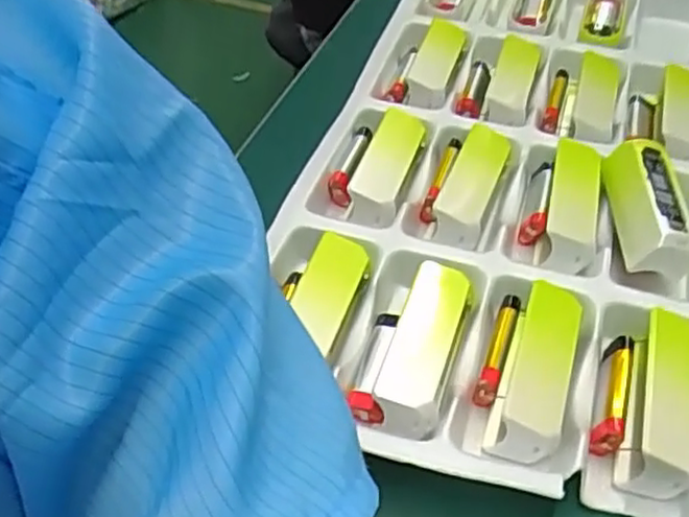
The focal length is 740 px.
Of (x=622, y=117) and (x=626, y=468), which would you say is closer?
(x=626, y=468)

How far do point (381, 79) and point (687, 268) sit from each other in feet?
0.710

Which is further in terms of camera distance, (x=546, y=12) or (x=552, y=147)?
(x=546, y=12)

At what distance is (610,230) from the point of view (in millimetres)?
386

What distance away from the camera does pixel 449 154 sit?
0.409 metres

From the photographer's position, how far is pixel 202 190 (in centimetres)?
24.0

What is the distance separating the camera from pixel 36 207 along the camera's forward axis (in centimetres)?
20.1

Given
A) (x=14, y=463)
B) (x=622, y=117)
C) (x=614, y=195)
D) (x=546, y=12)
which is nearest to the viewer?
(x=14, y=463)

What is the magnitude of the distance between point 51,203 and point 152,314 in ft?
0.132

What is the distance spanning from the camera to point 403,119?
42.9cm

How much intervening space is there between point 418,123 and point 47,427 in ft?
0.936

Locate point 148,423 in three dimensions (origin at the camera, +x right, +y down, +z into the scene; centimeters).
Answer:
(-6.0, 5.1, 22.1)

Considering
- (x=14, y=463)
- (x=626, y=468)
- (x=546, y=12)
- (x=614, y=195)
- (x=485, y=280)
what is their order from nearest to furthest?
(x=14, y=463) < (x=626, y=468) < (x=485, y=280) < (x=614, y=195) < (x=546, y=12)

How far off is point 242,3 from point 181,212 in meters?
2.418

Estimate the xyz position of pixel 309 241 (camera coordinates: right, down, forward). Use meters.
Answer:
(-0.017, -0.007, 0.363)

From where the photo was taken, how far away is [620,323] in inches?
12.80

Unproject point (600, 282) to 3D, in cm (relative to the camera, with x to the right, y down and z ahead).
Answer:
(11.7, 1.2, 33.6)

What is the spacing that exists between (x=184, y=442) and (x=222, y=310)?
0.129 ft

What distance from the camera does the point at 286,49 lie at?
1292mm

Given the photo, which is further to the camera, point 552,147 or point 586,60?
point 586,60

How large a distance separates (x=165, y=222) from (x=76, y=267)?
0.032 meters

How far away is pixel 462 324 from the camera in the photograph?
327 millimetres

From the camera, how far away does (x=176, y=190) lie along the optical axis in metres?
0.238
